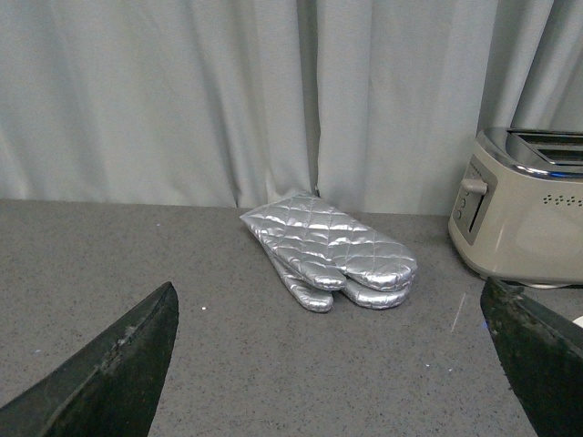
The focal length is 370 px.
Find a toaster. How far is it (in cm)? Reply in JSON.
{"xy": [515, 227], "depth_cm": 47.0}
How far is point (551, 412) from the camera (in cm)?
7.6
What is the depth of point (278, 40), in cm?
52.2
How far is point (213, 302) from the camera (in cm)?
48.3
